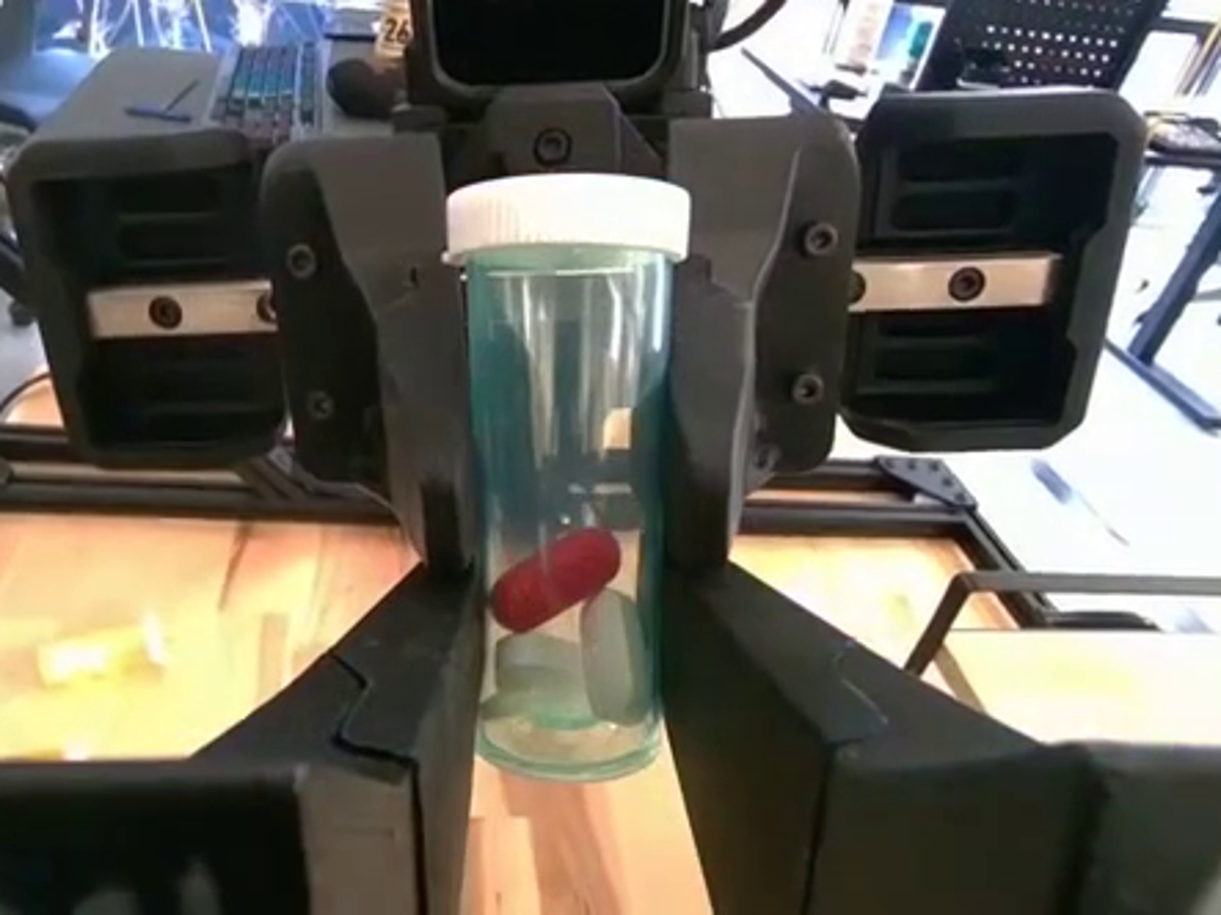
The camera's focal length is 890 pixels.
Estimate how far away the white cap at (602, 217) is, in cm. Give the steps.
Actual size ≈ 2.9 cm
Opposite edges: (447, 219), (687, 216)
Size in the image = √((687 − 447)² + (219 − 216)²) = 240 px
Depth = focal length × actual size / size in the image = 890 × 2.9 / 240 = 10.8 cm
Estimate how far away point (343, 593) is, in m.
0.567
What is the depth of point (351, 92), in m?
0.944
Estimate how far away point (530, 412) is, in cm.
10.3
